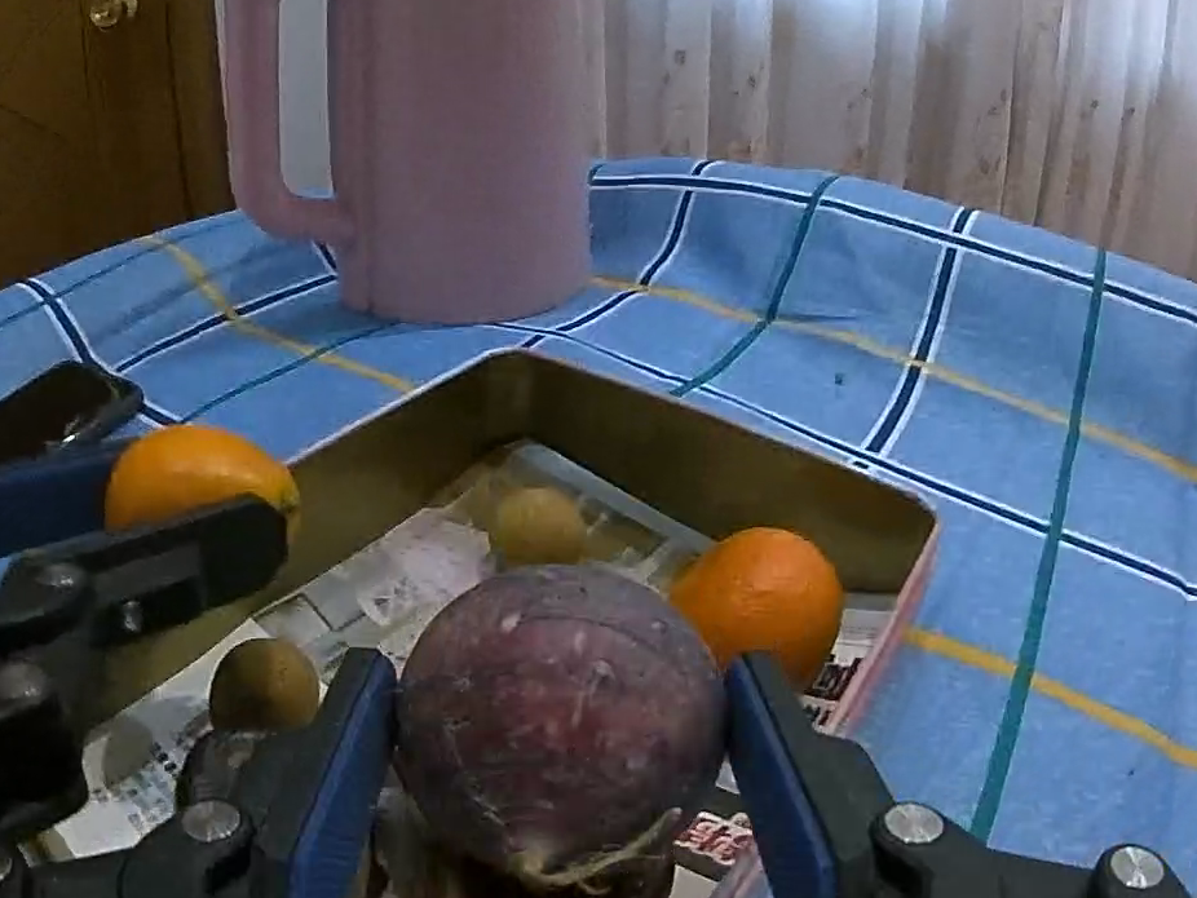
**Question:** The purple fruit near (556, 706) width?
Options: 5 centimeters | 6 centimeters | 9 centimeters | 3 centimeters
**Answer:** 5 centimeters

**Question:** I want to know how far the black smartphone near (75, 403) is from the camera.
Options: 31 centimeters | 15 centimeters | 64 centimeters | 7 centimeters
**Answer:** 31 centimeters

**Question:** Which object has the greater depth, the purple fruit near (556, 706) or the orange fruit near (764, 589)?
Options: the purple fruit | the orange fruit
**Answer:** the orange fruit

